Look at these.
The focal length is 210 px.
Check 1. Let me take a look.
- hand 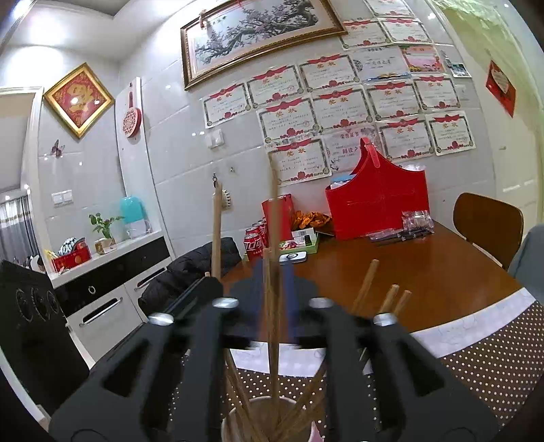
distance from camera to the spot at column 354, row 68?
From the look of it, the spot at column 354, row 68 is 79.2 centimeters from the camera.
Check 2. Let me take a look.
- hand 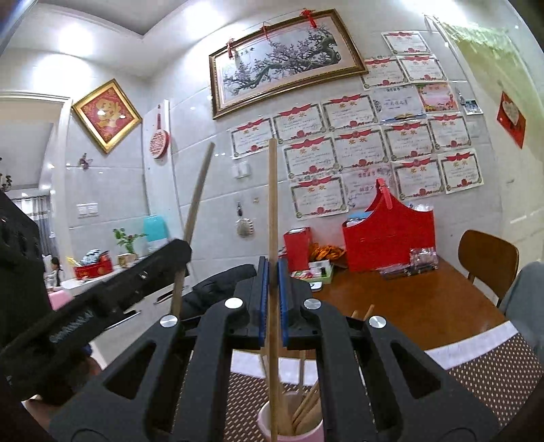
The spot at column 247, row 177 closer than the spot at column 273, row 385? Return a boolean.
False
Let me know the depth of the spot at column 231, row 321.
The spot at column 231, row 321 appears at a camera distance of 7.0 centimeters.
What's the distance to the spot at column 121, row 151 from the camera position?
Along the camera's viewing axis, the spot at column 121, row 151 is 129.5 centimeters out.
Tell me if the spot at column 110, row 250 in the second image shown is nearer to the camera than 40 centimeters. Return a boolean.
False
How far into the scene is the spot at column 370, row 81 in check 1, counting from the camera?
The range from the camera to the spot at column 370, row 81 in check 1 is 78.6 centimeters.
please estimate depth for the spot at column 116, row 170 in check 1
The spot at column 116, row 170 in check 1 is at a depth of 128.2 centimeters.
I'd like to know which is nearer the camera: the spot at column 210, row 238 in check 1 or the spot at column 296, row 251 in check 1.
Between the spot at column 210, row 238 in check 1 and the spot at column 296, row 251 in check 1, the one that comes first in depth is the spot at column 296, row 251 in check 1.
